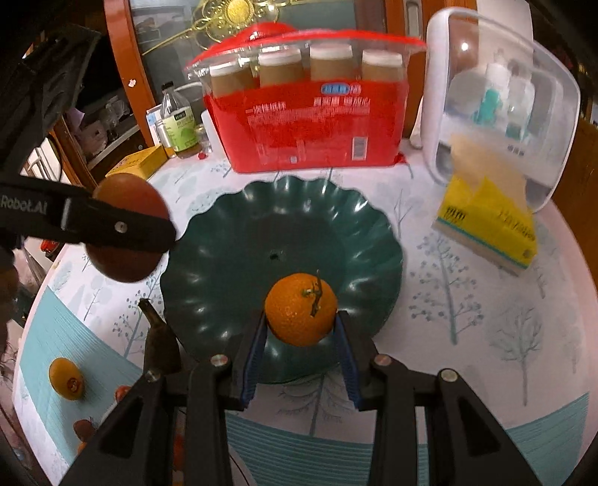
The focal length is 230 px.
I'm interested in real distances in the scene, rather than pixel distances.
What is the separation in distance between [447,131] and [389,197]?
0.127 m

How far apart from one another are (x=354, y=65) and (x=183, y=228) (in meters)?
0.317

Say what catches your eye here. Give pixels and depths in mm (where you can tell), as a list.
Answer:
- dark banana stem (151, 318): 157 mm
- small orange (301, 308): 106 mm
- sticker (66, 378)
- plate (284, 239): 246 mm
- yellow tissue box (490, 224): 178 mm

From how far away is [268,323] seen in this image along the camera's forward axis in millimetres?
116

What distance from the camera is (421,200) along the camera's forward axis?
0.272m

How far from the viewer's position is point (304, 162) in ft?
1.079

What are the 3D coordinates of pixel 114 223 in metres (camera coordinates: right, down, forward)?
(-0.079, -0.014, 0.073)

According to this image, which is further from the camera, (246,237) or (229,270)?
(246,237)

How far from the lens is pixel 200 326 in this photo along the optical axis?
0.595 ft

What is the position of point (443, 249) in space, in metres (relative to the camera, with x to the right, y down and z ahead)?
(0.160, -0.008, 0.219)

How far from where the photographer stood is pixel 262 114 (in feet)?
0.841

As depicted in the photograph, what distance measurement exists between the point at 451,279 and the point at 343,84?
10.08 inches

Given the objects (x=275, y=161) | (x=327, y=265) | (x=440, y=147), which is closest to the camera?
(x=327, y=265)

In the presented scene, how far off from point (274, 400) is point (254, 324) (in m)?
0.096

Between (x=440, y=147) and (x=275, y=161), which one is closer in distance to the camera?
(x=440, y=147)

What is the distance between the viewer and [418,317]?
17.9cm

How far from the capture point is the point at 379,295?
0.585 ft

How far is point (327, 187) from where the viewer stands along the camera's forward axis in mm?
266
